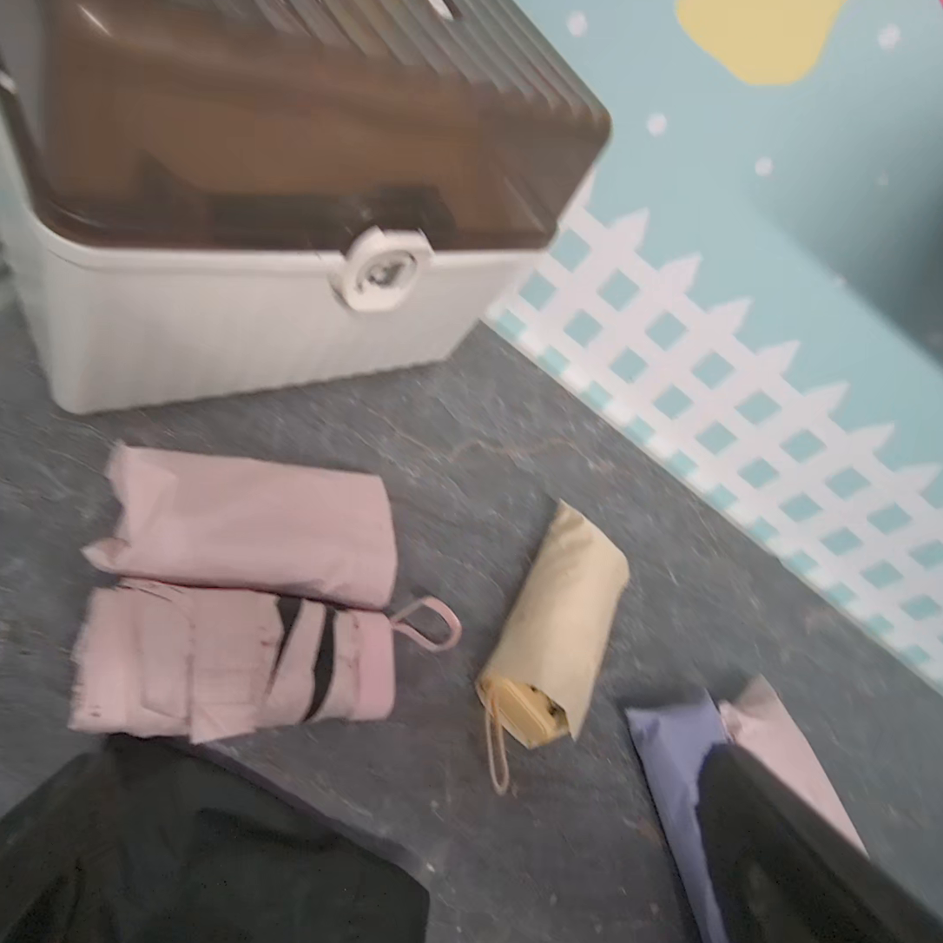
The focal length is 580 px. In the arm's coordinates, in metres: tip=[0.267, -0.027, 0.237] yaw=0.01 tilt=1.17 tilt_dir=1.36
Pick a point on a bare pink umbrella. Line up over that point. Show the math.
Bare pink umbrella: at (227, 668)
Spot straight below the gripper: (167, 875)
Error right in the picture: about 0.004 m
Error up in the picture: about 0.073 m
Picture right, in the arm's axes = (cos(yaw), sin(yaw)) = (cos(0.01), sin(0.01)) = (1.000, 0.010)
Picture up, in the arm's axes = (-sin(yaw), cos(yaw)) = (-0.010, 1.000)
Move = error right * picture right + error up * picture up = 0.004 * (1.000, 0.010) + 0.073 * (-0.010, 1.000) = (0.003, 0.073) m
Target = tip + move = (0.267, -0.027) + (0.003, 0.073) = (0.270, 0.046) m
Length of the move = sqrt(0.003^2 + 0.073^2) = 0.073 m
Already lined up (within 0.02 m)? 0.073 >= 0.02, so no
